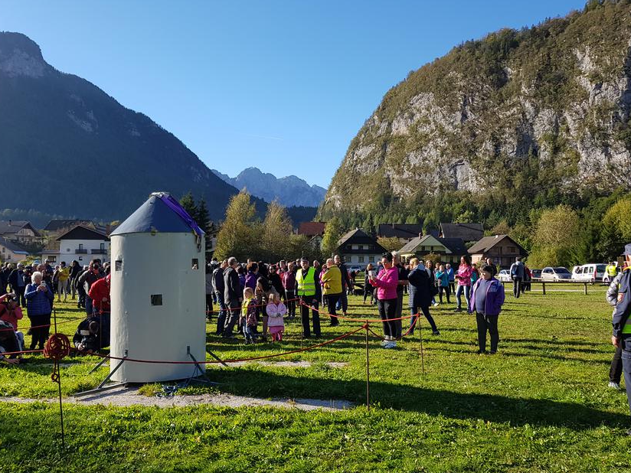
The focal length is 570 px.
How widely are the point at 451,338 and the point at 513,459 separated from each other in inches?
340

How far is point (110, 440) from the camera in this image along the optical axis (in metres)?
6.49

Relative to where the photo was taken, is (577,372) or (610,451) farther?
(577,372)

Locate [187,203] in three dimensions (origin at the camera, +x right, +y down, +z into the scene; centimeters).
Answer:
(-1515, -382, 6639)

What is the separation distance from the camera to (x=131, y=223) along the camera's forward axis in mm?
9312

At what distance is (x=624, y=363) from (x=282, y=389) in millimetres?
4713

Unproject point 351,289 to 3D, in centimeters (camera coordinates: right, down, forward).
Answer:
(195, 288, 3065)

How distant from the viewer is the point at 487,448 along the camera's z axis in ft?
20.5

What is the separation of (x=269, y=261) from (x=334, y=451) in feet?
182

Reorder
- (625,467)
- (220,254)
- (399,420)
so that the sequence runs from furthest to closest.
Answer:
(220,254) → (399,420) → (625,467)

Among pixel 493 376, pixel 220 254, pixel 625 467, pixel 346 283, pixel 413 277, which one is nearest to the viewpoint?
pixel 625 467

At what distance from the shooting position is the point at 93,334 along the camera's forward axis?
40.4 feet

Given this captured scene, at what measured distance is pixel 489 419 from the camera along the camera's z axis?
24.1ft

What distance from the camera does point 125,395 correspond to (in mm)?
8632

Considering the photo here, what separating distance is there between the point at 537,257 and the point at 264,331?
60.1m

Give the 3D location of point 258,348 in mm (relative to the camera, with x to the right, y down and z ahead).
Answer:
(-1340, 2630, 13230)

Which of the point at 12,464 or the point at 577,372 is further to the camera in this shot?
the point at 577,372

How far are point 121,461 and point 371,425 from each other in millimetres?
2956

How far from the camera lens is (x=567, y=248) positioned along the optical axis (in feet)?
213

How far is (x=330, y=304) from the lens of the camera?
57.0ft

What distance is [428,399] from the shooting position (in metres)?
8.21

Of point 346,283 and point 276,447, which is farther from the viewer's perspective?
point 346,283

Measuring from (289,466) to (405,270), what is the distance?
40.3 feet
